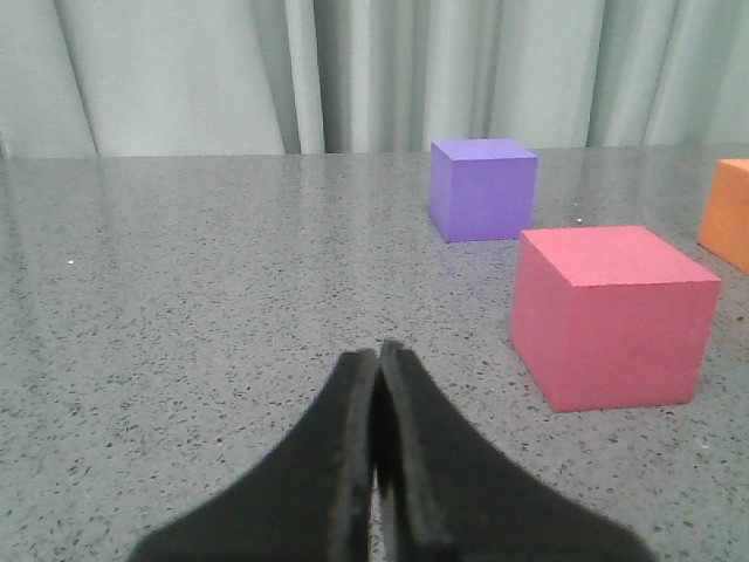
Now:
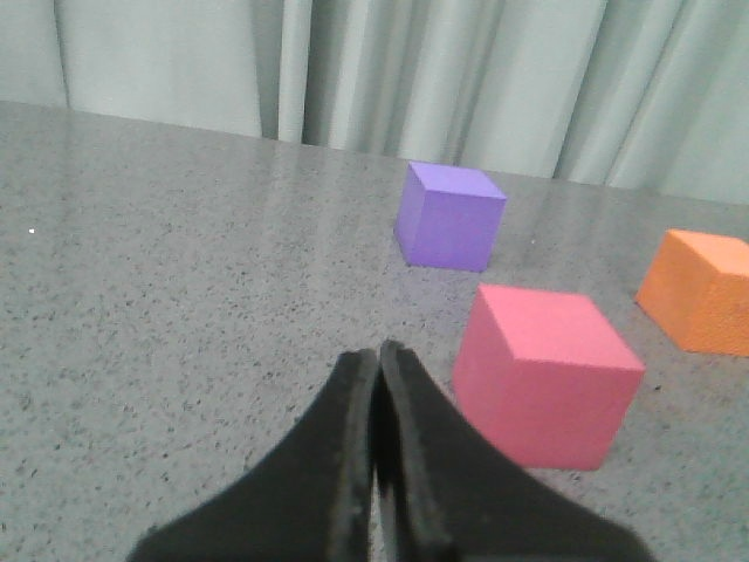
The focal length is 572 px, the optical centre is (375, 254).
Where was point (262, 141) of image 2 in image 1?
[286, 157]
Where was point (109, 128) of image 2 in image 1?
[138, 167]
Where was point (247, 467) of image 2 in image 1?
hidden
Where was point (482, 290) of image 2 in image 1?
[526, 235]
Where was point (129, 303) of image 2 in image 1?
[170, 311]
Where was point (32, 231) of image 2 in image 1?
[71, 262]
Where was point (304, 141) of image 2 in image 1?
[327, 151]
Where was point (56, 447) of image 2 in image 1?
[108, 445]
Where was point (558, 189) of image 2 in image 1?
[594, 154]
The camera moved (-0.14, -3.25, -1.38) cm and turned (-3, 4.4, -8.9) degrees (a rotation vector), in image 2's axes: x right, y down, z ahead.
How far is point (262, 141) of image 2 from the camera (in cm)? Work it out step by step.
Match in image 1: (286, 157)
Lens distortion: small
Corrected for the turn = (286, 157) rotated by (3, -4.4, 8.9) degrees = (258, 108)
Shift in y = 108 - 141 = -33 px
Pixels from centre = 108 - 254 = -146 px
Depth = (focal length × move down - pixels from centre × move ahead) / shift = (572 × (-3.25) - (-146) × (-1.38)) / (-33) = (-1859 - 201.48) / (-33) = -2060.48 / (-33) = 62.4 cm
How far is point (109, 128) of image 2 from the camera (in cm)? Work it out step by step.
Match in image 1: (138, 167)
Lens distortion: small
Corrected for the turn = (138, 167) rotated by (3, -4.4, 8.9) degrees = (102, 92)
Shift in y = 92 - 128 = -36 px
Pixels from centre = 92 - 254 = -162 px
Depth = (focal length × move down - pixels from centre × move ahead) / shift = (572 × (-3.25) - (-162) × (-1.38)) / (-36) = (-1859 - 223.56) / (-36) = -2082.56 / (-36) = 57.8 cm
